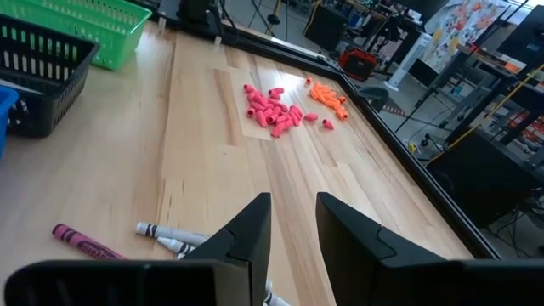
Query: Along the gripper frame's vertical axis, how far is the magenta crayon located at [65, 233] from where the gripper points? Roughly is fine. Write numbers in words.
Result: Six centimetres down.
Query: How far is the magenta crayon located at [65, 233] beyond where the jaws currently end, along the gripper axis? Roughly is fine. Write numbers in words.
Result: Five centimetres.
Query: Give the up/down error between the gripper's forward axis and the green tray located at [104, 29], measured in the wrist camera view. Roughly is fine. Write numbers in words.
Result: Eight centimetres up.
